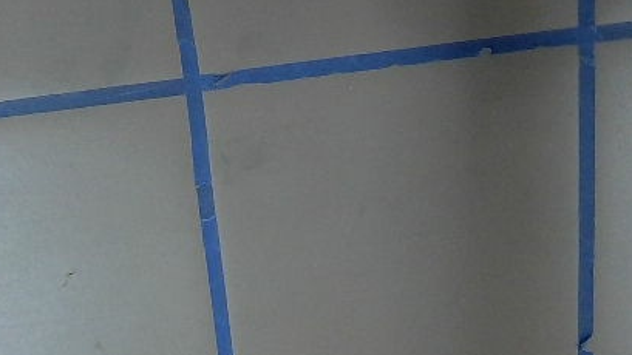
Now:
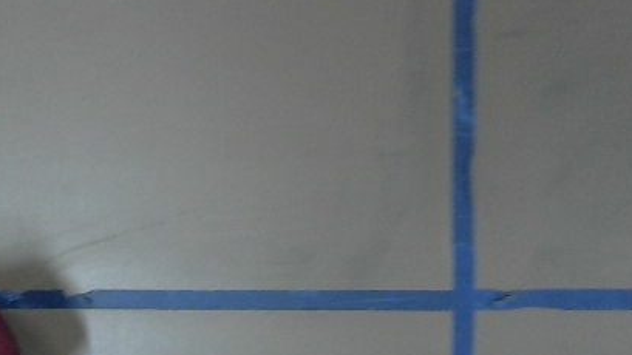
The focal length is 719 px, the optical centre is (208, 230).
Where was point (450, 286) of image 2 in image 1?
[181, 75]
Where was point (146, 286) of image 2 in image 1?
out of view
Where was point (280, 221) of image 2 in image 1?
[45, 37]
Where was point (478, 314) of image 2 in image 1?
[204, 94]
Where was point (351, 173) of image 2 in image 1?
out of view
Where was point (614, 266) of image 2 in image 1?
[298, 44]
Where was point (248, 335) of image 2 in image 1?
[35, 134]
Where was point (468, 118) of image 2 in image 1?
out of view
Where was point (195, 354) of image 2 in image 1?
out of view
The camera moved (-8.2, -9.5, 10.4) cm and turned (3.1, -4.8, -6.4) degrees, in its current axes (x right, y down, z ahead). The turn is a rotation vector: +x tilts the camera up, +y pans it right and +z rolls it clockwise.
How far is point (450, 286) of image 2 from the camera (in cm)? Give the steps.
Same point in image 1: (181, 75)
Lens distortion: small
With the camera's turn undone = (181, 75) rotated by (-3.1, 4.8, 6.4) degrees = (256, 116)
Disparity in x = 256 − 450 = -194 px
Pixels from centre = 256 − 208 = 48 px
Depth = (focal length × move right − pixels from centre × move ahead) / disparity = (719 × (-8.2) − 48 × 10.4) / (-194) = (-5895.8 − 499.2) / (-194) = -6395 / (-194) = 33.0 cm
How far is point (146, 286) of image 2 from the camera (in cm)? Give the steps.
Same point in image 1: out of view, so can't triangulate
Depth by eye ≈ 34.7 cm
